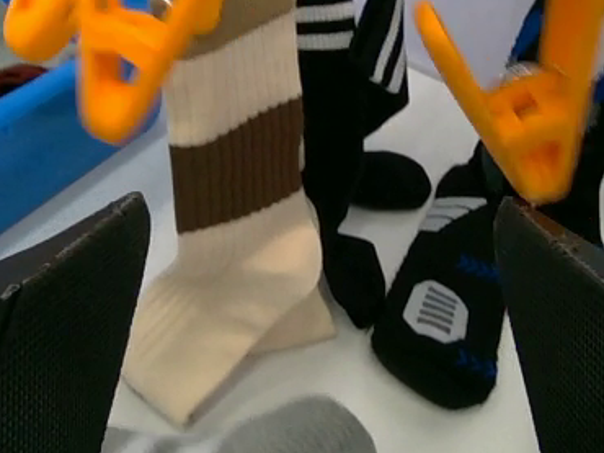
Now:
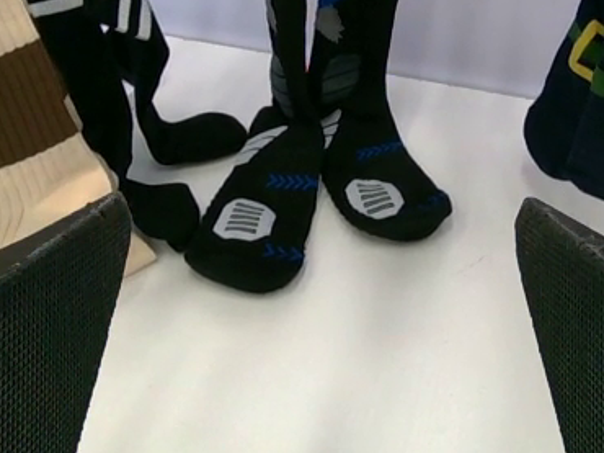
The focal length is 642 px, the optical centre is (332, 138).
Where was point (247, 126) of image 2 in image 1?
[434, 181]
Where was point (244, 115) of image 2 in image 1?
[432, 166]
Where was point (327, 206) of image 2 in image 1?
hidden
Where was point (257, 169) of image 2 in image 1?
[447, 243]
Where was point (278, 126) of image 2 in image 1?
[475, 197]
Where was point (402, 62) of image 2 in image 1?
out of view
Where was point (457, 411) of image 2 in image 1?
out of view
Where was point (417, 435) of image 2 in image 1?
out of view
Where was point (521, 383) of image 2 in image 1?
out of view
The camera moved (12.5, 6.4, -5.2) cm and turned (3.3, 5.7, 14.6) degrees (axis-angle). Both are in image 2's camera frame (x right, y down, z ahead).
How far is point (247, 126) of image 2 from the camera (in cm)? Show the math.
Match in image 1: (434, 181)
Lens distortion: small
With the camera's turn undone = (434, 181) rotated by (-3.3, -5.7, -14.6) degrees = (382, 198)
Shift in x = 382 − 247 = 135 px
Pixels from centre = 382 − 332 = 50 px
Depth = (focal length × move right − pixels from centre × move ahead) / shift = (642 × 12.5 − 50 × (-5.2)) / 135 = (8025 − (-260)) / 135 = 8285 / 135 = 61.4 cm
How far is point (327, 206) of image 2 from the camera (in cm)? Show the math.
Match in image 1: hidden, so can't triangulate
Depth by eye ≈ 52.7 cm
